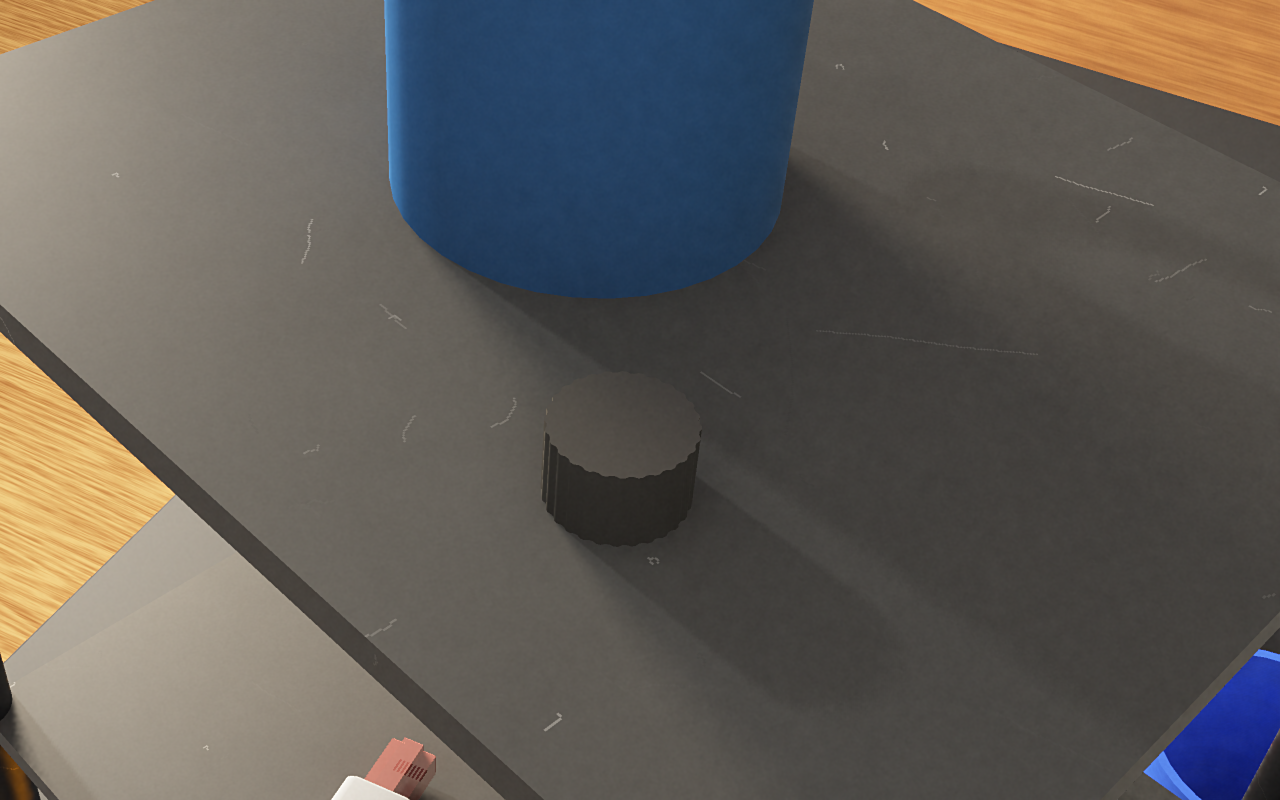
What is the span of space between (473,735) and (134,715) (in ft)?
0.740

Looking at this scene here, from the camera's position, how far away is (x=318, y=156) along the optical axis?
304mm

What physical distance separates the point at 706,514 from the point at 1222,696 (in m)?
0.365

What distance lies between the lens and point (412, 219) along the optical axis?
0.946ft

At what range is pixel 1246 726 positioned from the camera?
1.827 feet

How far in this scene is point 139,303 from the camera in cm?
27.0

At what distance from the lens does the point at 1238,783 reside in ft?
1.870

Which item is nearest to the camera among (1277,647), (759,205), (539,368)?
(539,368)

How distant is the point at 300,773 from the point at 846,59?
0.684ft

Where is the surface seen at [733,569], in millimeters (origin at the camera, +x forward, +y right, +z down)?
(236, 13, 24)

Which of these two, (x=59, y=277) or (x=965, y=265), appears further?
(x=965, y=265)

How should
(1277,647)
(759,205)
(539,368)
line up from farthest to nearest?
1. (1277,647)
2. (759,205)
3. (539,368)

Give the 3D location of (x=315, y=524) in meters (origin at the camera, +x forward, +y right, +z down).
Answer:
(0.237, -0.046, 0.017)

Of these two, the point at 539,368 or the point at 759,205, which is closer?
the point at 539,368

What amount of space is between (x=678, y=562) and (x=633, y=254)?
6.0 cm

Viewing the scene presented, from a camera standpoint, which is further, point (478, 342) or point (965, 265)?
point (965, 265)

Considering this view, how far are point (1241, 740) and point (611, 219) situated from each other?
1.258ft

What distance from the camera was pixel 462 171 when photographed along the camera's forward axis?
0.887 feet

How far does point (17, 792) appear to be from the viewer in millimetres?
425

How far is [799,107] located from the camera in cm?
32.9

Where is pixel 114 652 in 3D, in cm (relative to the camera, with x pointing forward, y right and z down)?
(42.4, -13.2, 6.3)

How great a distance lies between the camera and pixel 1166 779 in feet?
1.653
